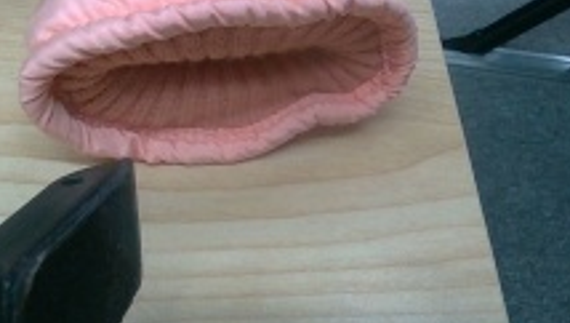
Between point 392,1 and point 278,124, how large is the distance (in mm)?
45

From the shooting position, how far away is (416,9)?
0.752ft

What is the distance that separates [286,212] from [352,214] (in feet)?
0.058

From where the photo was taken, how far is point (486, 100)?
3.809 feet

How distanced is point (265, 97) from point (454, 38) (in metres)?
1.204

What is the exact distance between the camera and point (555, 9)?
3.775ft

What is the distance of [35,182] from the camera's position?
0.152 meters

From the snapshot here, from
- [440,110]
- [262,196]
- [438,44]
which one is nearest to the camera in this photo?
[262,196]

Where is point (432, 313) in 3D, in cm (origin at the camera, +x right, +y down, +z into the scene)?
(3.5, 3.6, 13.5)

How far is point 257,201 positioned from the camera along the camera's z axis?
153mm

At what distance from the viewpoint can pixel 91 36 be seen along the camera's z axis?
0.406 feet

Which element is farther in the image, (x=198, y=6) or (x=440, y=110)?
(x=440, y=110)

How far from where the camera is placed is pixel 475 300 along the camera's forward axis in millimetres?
139

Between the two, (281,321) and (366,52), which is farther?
(366,52)

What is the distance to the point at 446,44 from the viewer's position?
126.7 centimetres

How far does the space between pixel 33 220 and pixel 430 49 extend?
16.6 cm

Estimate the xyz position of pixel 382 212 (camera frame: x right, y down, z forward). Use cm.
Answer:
(2.6, 1.4, 15.5)
